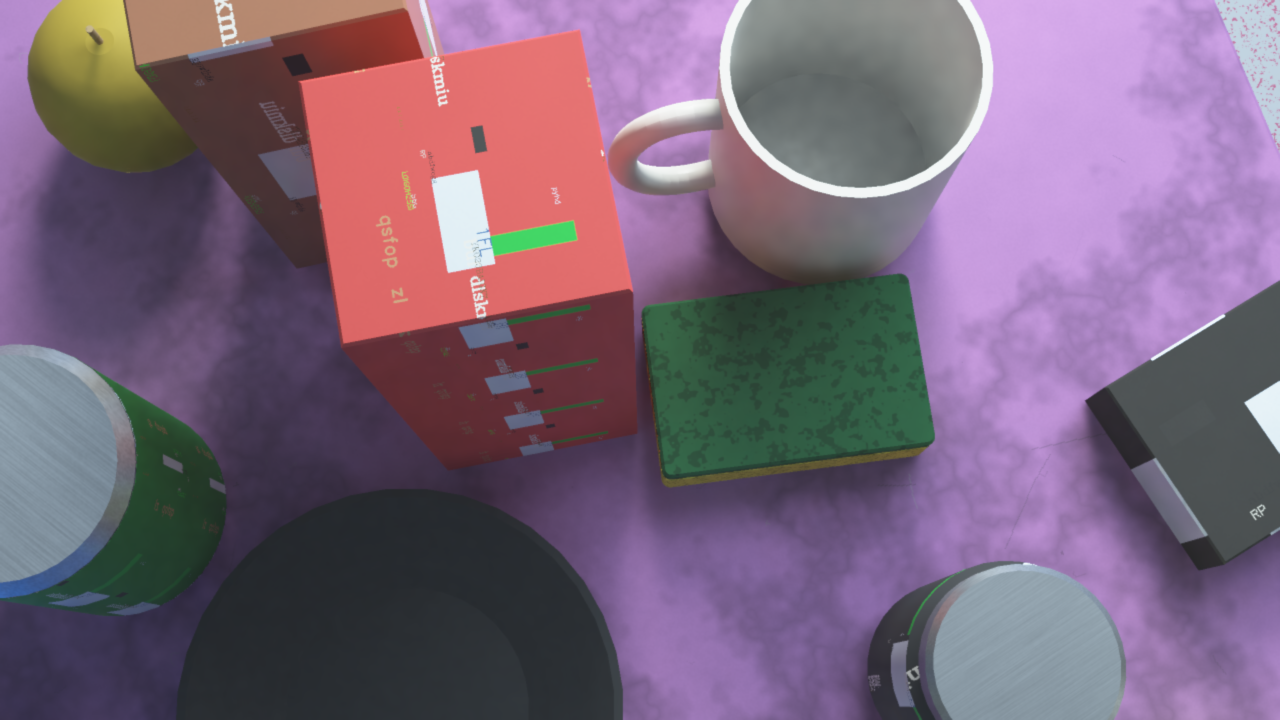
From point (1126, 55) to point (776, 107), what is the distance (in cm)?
13.4

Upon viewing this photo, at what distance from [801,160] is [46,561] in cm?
29.5

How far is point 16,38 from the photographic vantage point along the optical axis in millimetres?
598

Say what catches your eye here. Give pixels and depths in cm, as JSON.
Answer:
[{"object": "box", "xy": [478, 247], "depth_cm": 36.9}, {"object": "mug", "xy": [827, 126], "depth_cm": 58.5}]

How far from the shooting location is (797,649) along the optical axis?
21.64 inches

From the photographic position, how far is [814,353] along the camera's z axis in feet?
1.783

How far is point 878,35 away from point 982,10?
0.240 ft

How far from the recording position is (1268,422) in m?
0.539

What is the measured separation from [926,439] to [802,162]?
0.380ft

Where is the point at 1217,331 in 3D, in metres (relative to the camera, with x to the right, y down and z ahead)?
(0.199, -0.010, 0.545)

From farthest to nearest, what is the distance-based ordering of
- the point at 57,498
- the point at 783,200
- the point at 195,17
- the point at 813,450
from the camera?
the point at 813,450 > the point at 783,200 > the point at 57,498 > the point at 195,17

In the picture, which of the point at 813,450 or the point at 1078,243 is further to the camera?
the point at 1078,243

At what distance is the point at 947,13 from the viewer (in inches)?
19.72

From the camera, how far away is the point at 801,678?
0.548 m

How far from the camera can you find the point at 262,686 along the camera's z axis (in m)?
0.539

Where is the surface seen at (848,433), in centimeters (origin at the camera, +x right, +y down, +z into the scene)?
(7.1, 2.5, 53.8)

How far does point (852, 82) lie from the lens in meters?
0.589

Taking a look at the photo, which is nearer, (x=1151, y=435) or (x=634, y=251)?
(x=1151, y=435)
